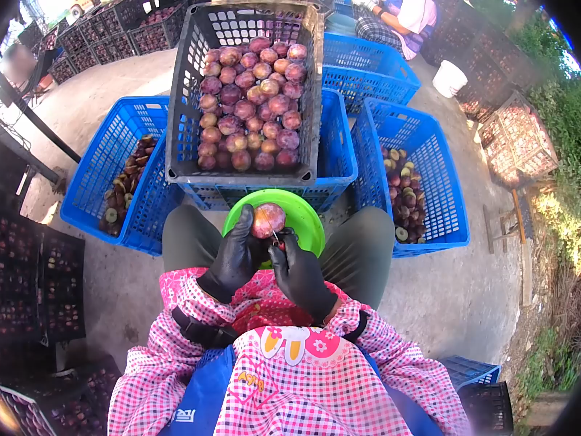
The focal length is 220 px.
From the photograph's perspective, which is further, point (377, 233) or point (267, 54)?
point (267, 54)

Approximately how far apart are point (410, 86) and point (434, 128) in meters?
0.271

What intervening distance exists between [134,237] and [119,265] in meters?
0.339

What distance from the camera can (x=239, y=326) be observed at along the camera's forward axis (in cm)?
37.8

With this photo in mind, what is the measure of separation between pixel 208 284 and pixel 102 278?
31.49 inches

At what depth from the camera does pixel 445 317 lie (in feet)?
2.617

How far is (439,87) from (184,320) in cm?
193.2

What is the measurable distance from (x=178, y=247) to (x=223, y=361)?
0.312 meters

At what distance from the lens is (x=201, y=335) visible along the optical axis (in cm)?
30.4

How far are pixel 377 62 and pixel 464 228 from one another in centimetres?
100.8

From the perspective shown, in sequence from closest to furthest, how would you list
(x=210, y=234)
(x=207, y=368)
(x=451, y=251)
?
(x=207, y=368), (x=210, y=234), (x=451, y=251)

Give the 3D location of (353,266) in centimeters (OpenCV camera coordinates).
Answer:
(13.3, 10.2, 44.7)

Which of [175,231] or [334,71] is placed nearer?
[175,231]

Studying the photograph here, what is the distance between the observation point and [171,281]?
16.62 inches

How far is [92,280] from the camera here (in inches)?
26.76

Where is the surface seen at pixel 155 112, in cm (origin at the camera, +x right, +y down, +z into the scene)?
(-57.8, -46.5, 76.1)

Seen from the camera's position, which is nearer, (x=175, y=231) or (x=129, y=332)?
(x=175, y=231)

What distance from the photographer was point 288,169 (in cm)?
62.4

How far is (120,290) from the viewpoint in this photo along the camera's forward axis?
2.300ft

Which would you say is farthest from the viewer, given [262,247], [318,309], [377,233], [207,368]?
[377,233]

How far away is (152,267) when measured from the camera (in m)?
0.756

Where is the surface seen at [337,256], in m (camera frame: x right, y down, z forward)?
(0.104, 0.084, 0.474)

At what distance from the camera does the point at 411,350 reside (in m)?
0.291
